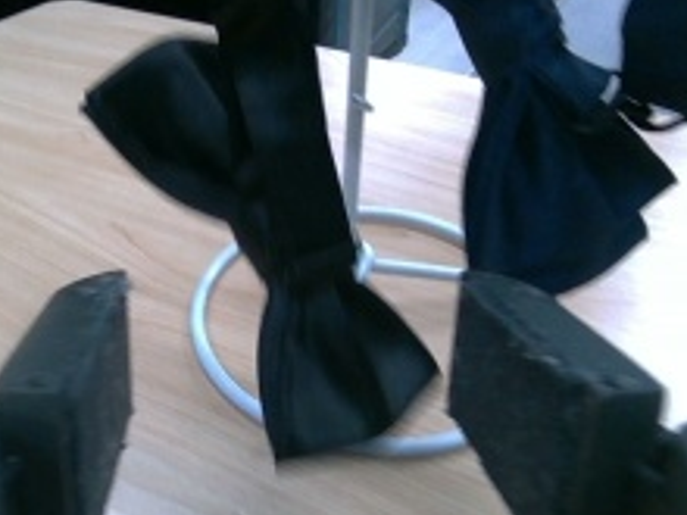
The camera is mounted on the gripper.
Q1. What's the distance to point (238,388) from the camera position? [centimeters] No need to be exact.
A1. Around 23 cm.

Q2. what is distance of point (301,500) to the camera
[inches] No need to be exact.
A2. Around 8 in.

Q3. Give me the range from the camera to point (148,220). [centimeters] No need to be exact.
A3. Around 31 cm.

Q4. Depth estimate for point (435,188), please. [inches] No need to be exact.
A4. Around 14 in.

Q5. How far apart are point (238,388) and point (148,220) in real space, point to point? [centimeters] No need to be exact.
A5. Around 12 cm.

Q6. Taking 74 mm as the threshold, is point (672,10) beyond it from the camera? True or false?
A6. True.

